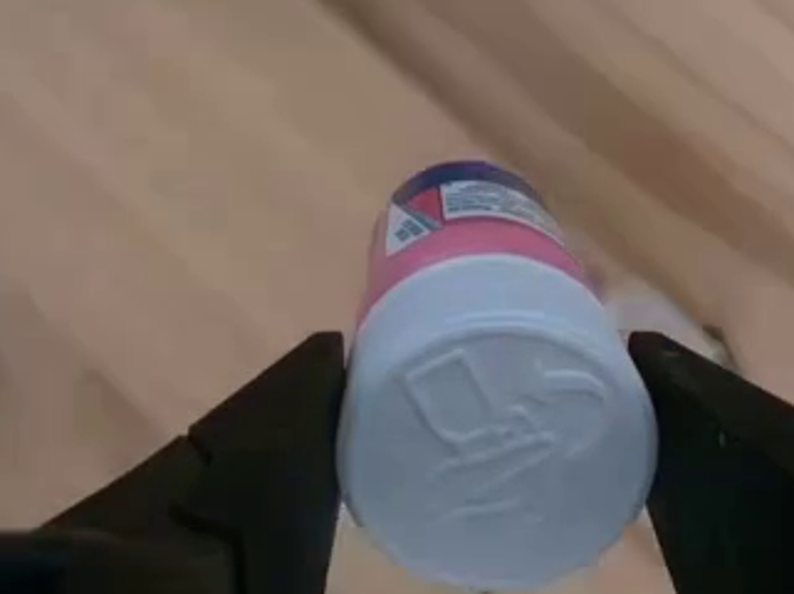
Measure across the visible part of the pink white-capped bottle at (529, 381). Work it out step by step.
Physical size ≈ 3.5 cm
Edges: (350, 357), (649, 398)
Size in the image = √((649 - 350)² + (398 - 357)²) = 302 px
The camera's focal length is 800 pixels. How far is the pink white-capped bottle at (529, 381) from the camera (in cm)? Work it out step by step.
Depth = focal length · physical size / size in the image = 800 · 3.5 / 302 = 9.3 cm
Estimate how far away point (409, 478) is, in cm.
9.3
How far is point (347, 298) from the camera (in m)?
0.34
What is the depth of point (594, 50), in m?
0.34
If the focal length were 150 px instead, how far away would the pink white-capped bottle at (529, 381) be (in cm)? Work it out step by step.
Depth = focal length · physical size / size in the image = 150 · 3.5 / 302 = 1.7 cm
